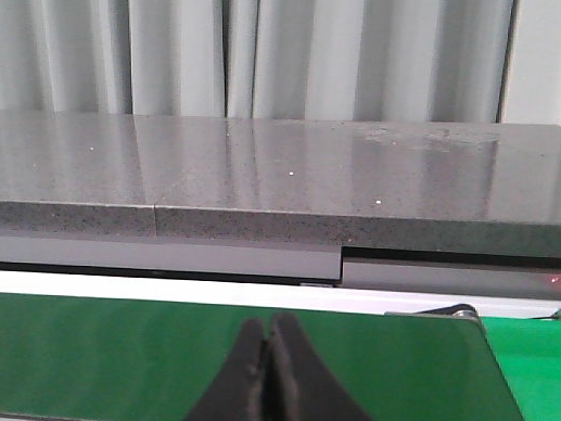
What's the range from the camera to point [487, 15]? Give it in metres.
Roughly 1.130 metres.
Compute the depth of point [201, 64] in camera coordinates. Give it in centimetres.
Roughly 121.9 centimetres.
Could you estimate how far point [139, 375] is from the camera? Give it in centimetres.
Roughly 37.4 centimetres.
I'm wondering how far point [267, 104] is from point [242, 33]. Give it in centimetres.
Roughly 16.7 centimetres.
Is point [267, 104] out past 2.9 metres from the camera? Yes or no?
No.
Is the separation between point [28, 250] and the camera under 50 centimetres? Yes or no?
No.
